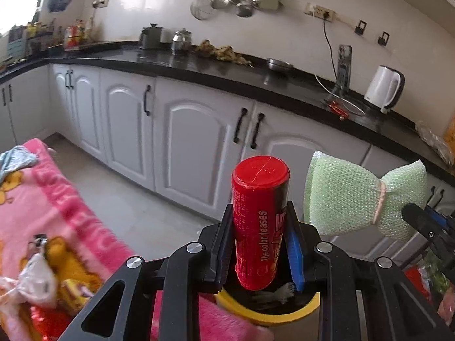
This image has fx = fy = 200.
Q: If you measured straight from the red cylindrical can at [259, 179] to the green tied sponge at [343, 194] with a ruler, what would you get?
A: Around 11 cm.
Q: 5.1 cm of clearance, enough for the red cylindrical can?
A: Yes.
